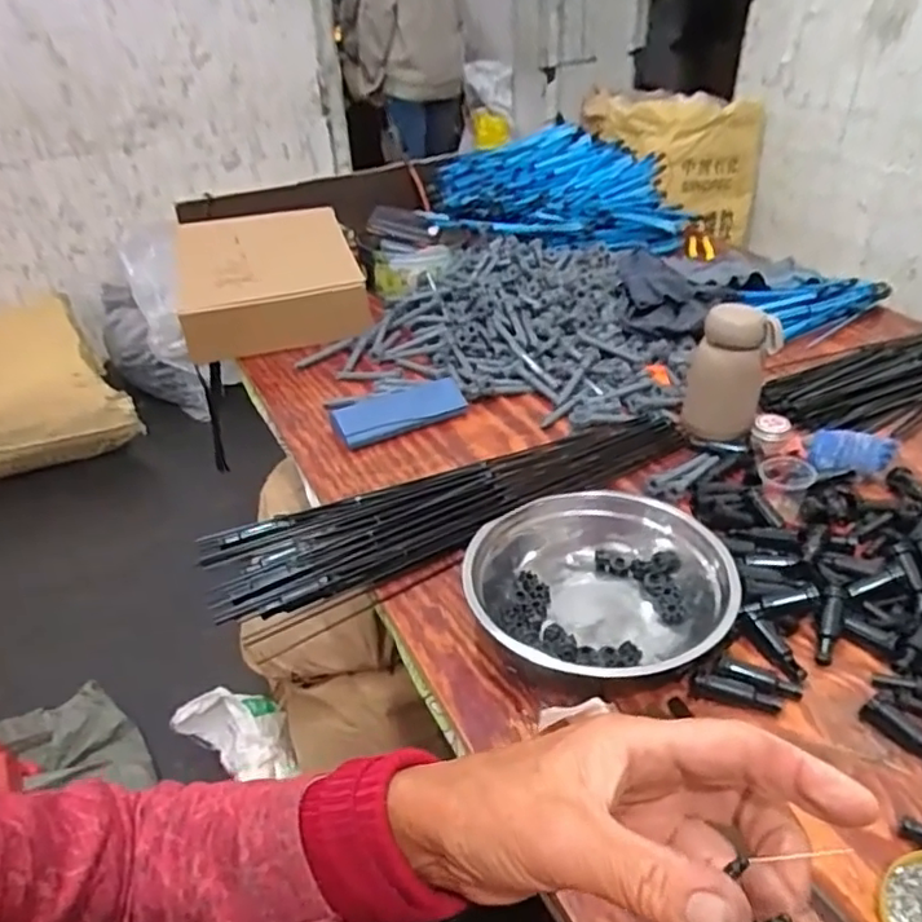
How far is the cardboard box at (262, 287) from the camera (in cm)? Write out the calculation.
Endpoints: (177, 300), (364, 276)
Actual span ≈ 29.6 cm
Span in the image = √((364 − 177)² + (300 − 276)²) = 189 px
Focal length ≈ 720 px
Distance = focal length × actual span ÷ span in the image = 720 × 29.6 ÷ 189 = 112.8 cm
